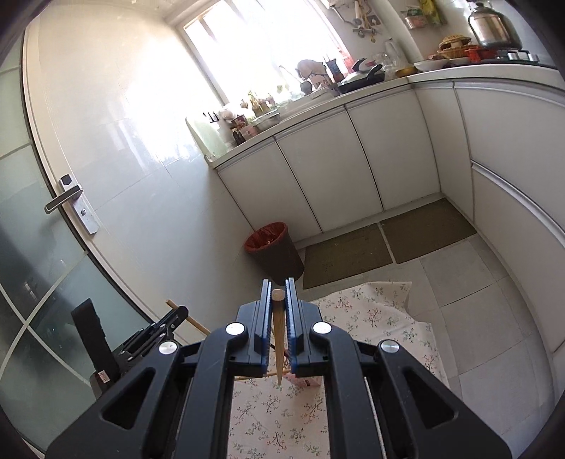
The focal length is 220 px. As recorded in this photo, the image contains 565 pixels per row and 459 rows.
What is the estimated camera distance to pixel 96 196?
518 millimetres

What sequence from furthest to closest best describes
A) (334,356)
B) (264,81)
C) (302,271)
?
(264,81), (302,271), (334,356)

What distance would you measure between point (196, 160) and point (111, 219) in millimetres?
633

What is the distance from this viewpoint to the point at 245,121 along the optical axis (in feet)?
5.08

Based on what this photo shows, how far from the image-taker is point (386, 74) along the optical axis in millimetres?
905

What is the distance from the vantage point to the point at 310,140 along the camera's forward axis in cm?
104.2

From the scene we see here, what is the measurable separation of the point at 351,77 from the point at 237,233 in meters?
1.15

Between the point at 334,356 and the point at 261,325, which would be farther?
the point at 261,325

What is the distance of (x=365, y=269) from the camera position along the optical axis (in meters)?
1.04

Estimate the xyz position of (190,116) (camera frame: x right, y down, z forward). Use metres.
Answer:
(-0.537, -0.710, 1.109)

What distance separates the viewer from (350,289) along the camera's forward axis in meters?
0.64

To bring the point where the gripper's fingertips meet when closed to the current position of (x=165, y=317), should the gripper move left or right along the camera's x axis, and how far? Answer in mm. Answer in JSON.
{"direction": "left", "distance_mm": 152}

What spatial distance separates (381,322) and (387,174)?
0.86m

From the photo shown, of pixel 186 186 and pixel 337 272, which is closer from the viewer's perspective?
pixel 186 186

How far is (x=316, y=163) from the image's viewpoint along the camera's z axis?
1108mm

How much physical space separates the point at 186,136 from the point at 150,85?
1.310 feet

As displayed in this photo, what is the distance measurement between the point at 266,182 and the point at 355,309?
868 mm

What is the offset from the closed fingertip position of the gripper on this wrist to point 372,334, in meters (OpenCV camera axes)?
(0.246, 0.228, 0.361)

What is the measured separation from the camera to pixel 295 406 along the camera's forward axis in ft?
1.35

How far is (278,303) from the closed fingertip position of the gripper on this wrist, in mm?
17

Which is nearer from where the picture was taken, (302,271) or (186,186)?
(186,186)

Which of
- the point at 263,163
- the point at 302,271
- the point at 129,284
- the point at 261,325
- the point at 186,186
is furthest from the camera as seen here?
the point at 302,271

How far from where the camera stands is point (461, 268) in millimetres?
695

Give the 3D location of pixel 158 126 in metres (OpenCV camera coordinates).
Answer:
(-0.591, -0.526, 0.860)

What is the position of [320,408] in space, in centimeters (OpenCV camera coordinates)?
(9.7, 41.2, 38.3)

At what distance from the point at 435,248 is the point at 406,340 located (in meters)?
0.67

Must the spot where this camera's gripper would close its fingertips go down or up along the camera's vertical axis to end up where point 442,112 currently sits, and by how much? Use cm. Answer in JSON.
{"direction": "up", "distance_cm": 55.9}
